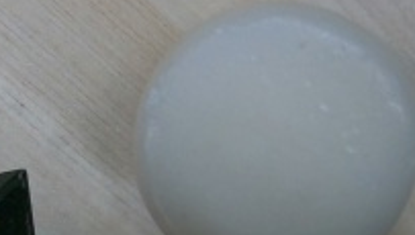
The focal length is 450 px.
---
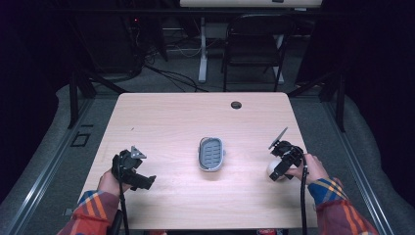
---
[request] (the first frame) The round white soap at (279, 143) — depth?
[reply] 9.4 cm
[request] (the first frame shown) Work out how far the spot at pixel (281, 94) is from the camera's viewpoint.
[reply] 9.4 cm
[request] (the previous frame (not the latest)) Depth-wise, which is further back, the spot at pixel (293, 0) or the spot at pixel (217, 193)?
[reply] the spot at pixel (293, 0)
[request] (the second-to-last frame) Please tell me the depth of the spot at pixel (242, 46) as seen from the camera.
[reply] 9.4 cm
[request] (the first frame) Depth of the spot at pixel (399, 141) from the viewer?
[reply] 9.6 cm
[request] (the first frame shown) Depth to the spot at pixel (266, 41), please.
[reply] 9.4 cm
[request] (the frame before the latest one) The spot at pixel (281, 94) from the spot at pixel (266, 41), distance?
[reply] 1.1 cm
